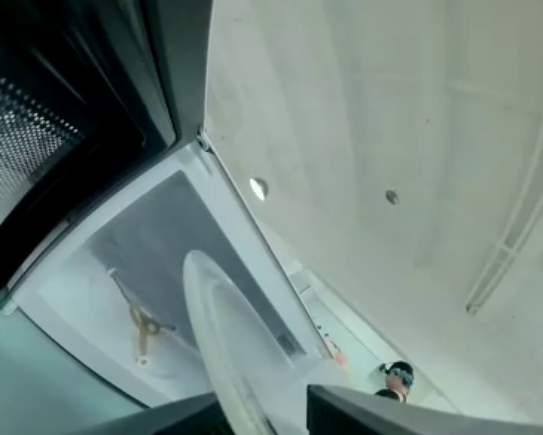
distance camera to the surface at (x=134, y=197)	173 mm
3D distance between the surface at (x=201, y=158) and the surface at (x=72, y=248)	132 mm
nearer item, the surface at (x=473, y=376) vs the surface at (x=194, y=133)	The surface at (x=194, y=133)
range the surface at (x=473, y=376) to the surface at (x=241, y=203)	3581 mm
